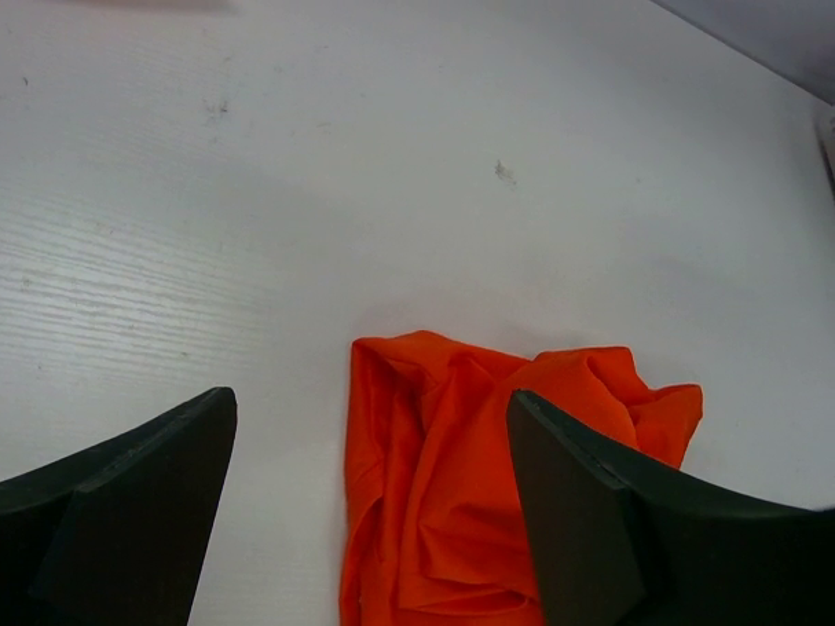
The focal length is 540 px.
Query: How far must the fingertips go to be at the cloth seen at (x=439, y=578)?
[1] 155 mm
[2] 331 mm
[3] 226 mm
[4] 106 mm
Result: 1
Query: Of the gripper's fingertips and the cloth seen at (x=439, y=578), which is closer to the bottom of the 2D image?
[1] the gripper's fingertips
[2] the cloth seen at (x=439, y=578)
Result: 2
